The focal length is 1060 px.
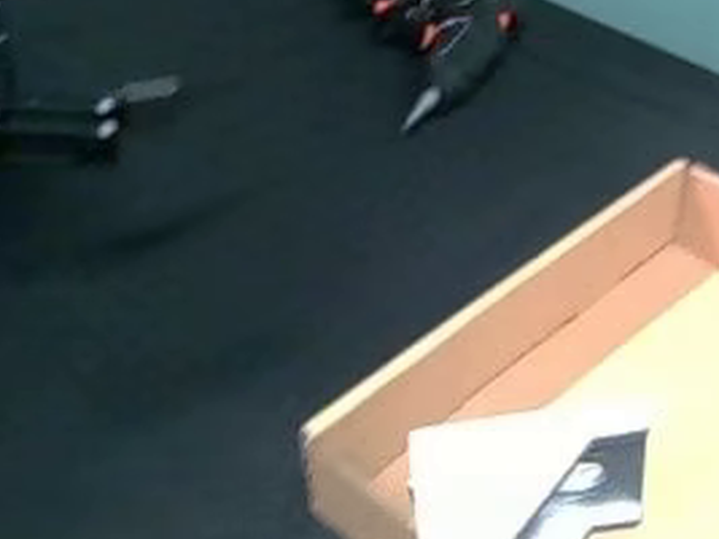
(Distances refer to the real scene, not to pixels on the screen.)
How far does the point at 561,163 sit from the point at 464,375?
6.26 inches

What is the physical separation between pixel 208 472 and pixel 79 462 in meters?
0.04

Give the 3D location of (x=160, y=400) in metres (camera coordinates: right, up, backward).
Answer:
(-0.072, -0.047, -0.388)

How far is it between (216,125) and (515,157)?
0.15m

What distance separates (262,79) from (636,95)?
19.3 centimetres

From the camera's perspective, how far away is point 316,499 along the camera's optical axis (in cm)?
34.6

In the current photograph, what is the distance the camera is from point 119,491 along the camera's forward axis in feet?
1.18

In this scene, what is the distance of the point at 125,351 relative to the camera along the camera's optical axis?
0.41 meters

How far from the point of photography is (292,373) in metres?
0.40

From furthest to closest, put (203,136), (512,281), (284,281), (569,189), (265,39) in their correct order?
1. (265,39)
2. (203,136)
3. (569,189)
4. (284,281)
5. (512,281)

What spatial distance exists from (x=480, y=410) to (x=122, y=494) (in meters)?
0.13

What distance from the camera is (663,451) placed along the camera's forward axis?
36.4cm

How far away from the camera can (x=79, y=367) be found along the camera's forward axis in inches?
15.83

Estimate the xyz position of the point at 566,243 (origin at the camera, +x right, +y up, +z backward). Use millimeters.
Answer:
(76, 10, -388)

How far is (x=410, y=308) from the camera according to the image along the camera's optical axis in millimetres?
424

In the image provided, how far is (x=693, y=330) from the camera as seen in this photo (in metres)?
0.41

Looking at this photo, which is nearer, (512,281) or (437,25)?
(512,281)

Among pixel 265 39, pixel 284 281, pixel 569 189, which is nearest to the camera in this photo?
pixel 284 281

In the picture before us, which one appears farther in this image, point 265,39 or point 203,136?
point 265,39

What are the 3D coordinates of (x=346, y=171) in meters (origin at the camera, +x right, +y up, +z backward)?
(-0.006, 0.046, -0.494)

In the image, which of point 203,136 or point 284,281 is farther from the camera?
point 203,136

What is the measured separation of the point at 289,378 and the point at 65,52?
0.28 metres

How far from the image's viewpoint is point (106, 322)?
16.52 inches
